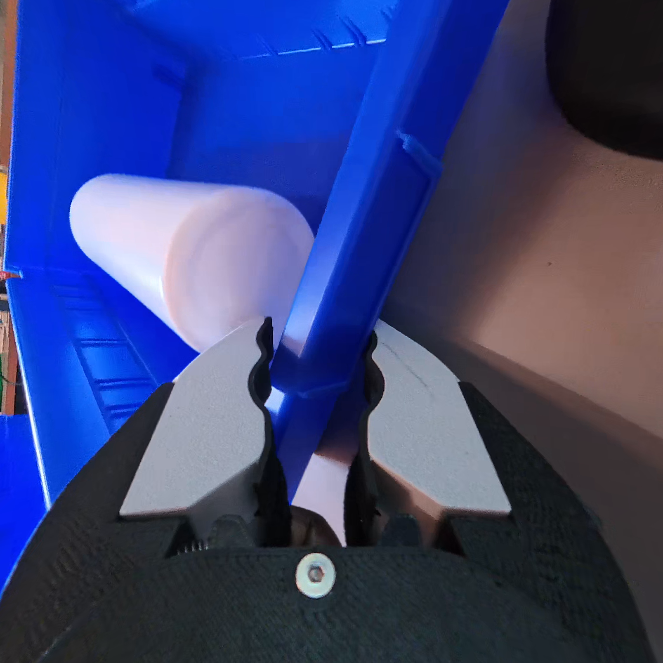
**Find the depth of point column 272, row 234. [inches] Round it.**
Depth: 5 inches.

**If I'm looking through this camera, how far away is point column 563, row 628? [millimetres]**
Close to 43 millimetres.

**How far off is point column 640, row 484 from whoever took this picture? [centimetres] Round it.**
Roughly 9 centimetres.

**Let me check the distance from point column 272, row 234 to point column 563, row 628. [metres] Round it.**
About 0.13 metres, straight-line.

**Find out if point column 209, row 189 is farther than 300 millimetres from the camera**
no

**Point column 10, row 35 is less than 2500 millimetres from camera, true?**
yes

